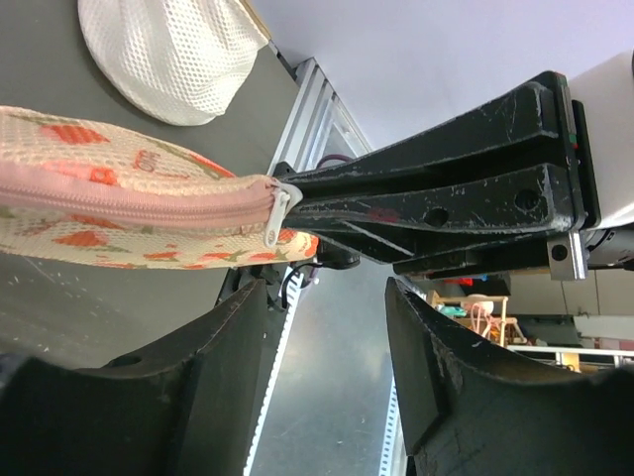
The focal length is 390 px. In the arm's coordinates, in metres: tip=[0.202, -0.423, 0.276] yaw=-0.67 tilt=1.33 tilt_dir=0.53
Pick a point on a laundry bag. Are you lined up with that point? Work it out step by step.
Laundry bag: pixel (179, 57)
Spot straight below the gripper: (51, 313)
Offset right in the image ≈ 0.034 m
Offset up in the image ≈ 0.215 m
Image right, in the arm's axes = (cos(yaw), sin(yaw)) = (cos(-0.67), sin(-0.67)) = (0.784, -0.621)
Image up, in the arm's axes = (-sin(yaw), cos(yaw)) = (0.621, 0.784)
Move = offset right × image right + offset up × image up = 0.034 × (0.784, -0.621) + 0.215 × (0.621, 0.784) = (0.160, 0.147) m
Goal = tip + move = (0.202, -0.423) + (0.160, 0.147) = (0.362, -0.276) m
Distance to move = √(0.160² + 0.147²) = 0.217 m
Lined up (within 0.02 m)? 0.217 ≥ 0.02, so no
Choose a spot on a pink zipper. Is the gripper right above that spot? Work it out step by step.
Pink zipper: pixel (27, 185)
Spot straight below the gripper: (51, 313)
Offset right in the image ≈ -0.091 m
Offset up in the image ≈ 0.018 m
Image right, in the arm's axes = (cos(yaw), sin(yaw)) = (cos(-0.67), sin(-0.67)) = (0.784, -0.621)
Image up, in the arm's axes = (-sin(yaw), cos(yaw)) = (0.621, 0.784)
Move = offset right × image right + offset up × image up = -0.091 × (0.784, -0.621) + 0.018 × (0.621, 0.784) = (-0.060, 0.071) m
Goal = tip + move = (0.202, -0.423) + (-0.060, 0.071) = (0.142, -0.352) m
Distance to move = √((-0.060)² + 0.071²) = 0.093 m
Lined up (within 0.02 m)? 0.093 ≥ 0.02, so no
